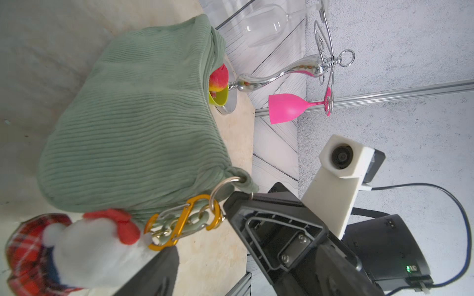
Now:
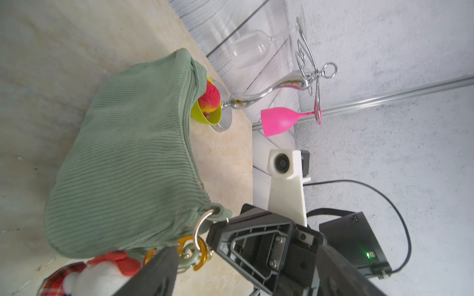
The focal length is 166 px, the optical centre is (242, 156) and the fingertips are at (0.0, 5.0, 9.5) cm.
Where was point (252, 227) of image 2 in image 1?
[277, 214]
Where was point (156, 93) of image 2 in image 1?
[172, 57]
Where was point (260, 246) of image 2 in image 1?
[277, 234]
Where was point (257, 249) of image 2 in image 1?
[273, 235]
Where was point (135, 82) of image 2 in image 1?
[149, 44]
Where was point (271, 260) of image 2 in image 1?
[284, 254]
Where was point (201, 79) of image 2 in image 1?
[220, 49]
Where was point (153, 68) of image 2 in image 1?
[168, 33]
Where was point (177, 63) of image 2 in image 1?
[196, 28]
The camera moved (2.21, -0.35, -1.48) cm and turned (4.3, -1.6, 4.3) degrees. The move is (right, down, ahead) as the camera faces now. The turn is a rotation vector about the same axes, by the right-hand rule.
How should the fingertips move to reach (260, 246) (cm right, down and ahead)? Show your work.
Match in image 1: (277, 234)
Lens distortion: small
With the camera's turn undone = (277, 234) rotated by (-4.3, 1.6, -4.3) degrees = (290, 247)
Parallax in x = 290 - 260 = 30 px
Pixels from centre = 290 - 242 = 48 px
Depth = (focal length * move right - pixels from centre * move ahead) / parallax = (166 * 2.21 - 48 * (-1.48)) / 30 = (366.86 - (-71.04)) / 30 = 437.9 / 30 = 14.6 cm
Right of the camera ≈ 1.6 cm
Down from the camera ≈ 7.4 cm
From the fingertips = (right, down, depth) - fingertips = (1.6, 7.4, 14.6) - (0.0, 5.0, 9.5) = (1.6, 2.4, 5.1) cm
Is that point where the fingertips would close? no
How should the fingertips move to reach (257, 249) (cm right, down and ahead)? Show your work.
Match in image 1: (273, 235)
Lens distortion: small
With the camera's turn undone = (273, 235) rotated by (-4.3, 1.6, -4.3) degrees = (286, 249)
Parallax in x = 286 - 257 = 29 px
Pixels from centre = 286 - 242 = 44 px
Depth = (focal length * move right - pixels from centre * move ahead) / parallax = (166 * 2.21 - 44 * (-1.48)) / 29 = (366.86 - (-65.12)) / 29 = 431.98 / 29 = 14.9 cm
Right of the camera ≈ 1.4 cm
Down from the camera ≈ 7.8 cm
From the fingertips = (right, down, depth) - fingertips = (1.4, 7.8, 14.9) - (0.0, 5.0, 9.5) = (1.4, 2.8, 5.4) cm
Is that point where the fingertips would close? no
